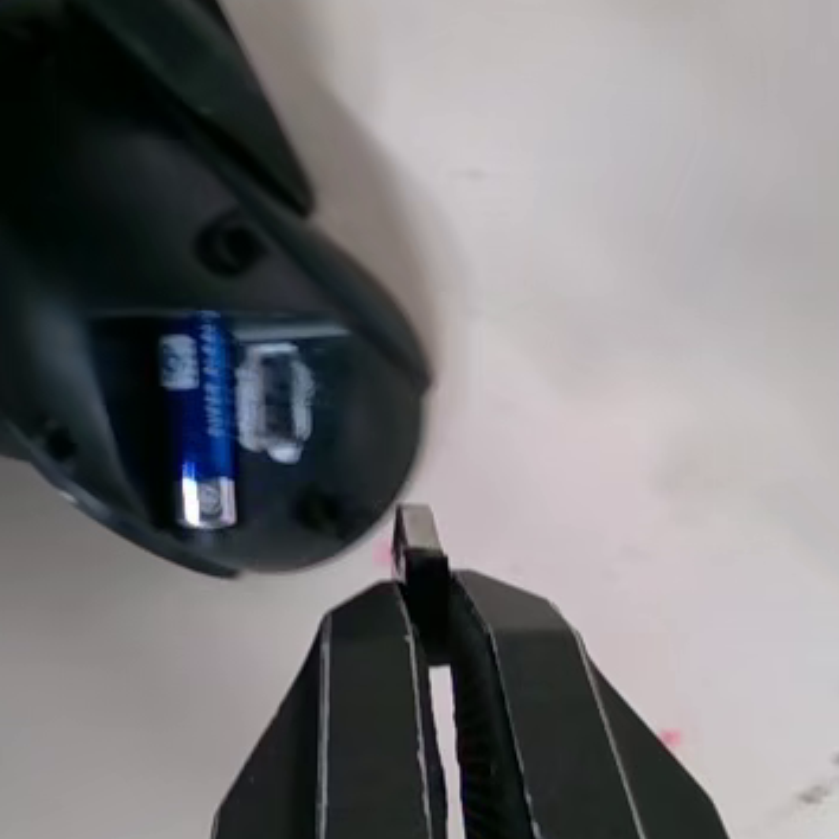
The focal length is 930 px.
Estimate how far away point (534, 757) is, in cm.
6.6
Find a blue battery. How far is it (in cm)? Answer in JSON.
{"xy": [195, 344], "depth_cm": 13.5}
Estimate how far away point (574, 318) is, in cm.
15.0
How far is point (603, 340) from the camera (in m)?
0.150
